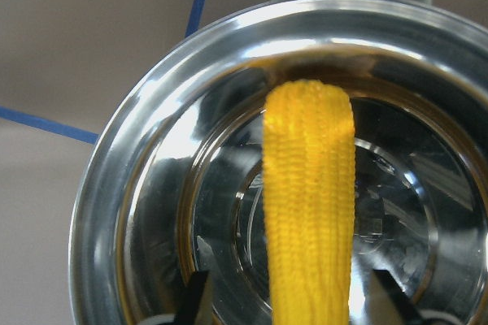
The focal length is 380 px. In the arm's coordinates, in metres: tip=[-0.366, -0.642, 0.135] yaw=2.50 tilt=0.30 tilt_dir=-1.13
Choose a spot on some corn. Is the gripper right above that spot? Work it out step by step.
Corn: at (308, 145)
Spot straight below the gripper: (289, 286)
Error right in the picture ≈ 0.008 m
Error up in the picture ≈ 0.061 m
Picture right, in the arm's axes = (cos(yaw), sin(yaw)) = (cos(2.50), sin(2.50)) = (-0.801, 0.598)
Picture up, in the arm's axes = (-sin(yaw), cos(yaw)) = (-0.598, -0.801)
Move = error right × picture right + error up × picture up = 0.008 × (-0.801, 0.598) + 0.061 × (-0.598, -0.801) = (-0.043, -0.044) m
Goal = tip + move = (-0.366, -0.642) + (-0.043, -0.044) = (-0.409, -0.686) m
Distance to move = √((-0.043)² + (-0.044)²) = 0.062 m
Lined up (within 0.02 m)? 0.062 ≥ 0.02, so no
